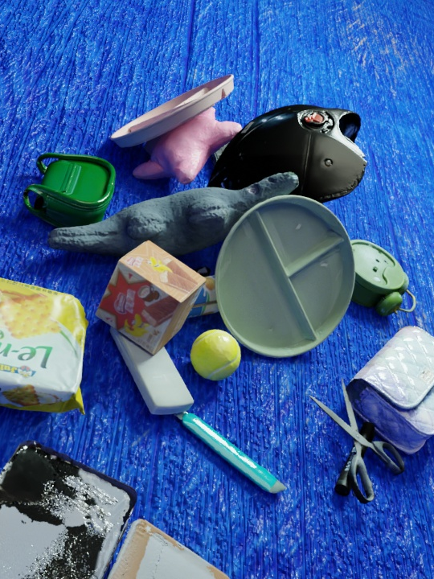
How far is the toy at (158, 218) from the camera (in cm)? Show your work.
Edges: (49, 245), (299, 182)
Actual size parallel to the image plane ≈ 36.7 cm
Size in pixels = √((299 - 49)² + (245 - 182)²) = 258 px
Focal length ≈ 740 px
Distance = focal length × actual size / size in pixels = 740 × 36.7 / 258 = 105.3 cm
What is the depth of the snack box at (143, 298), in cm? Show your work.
Edges: (175, 257), (123, 335)
Actual size parallel to the image plane ≈ 11.8 cm
Size in pixels = √((175 - 123)² + (335 - 257)²) = 94 px
Distance = focal length × actual size / size in pixels = 740 × 11.8 / 94 = 92.9 cm
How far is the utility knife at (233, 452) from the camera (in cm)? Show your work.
Edges: (179, 413), (280, 491)
Actual size parallel to the image plane ≈ 15.4 cm
Size in pixels = √((280 - 179)² + (491 - 413)²) = 128 px
Distance = focal length × actual size / size in pixels = 740 × 15.4 / 128 = 89.0 cm
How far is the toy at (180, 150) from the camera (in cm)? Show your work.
Edges: (213, 107), (144, 179)
Actual size parallel to the image plane ≈ 16.7 cm
Size in pixels = √((213 - 144)² + (179 - 107)²) = 100 px
Distance = focal length × actual size / size in pixels = 740 × 16.7 / 100 = 123.6 cm
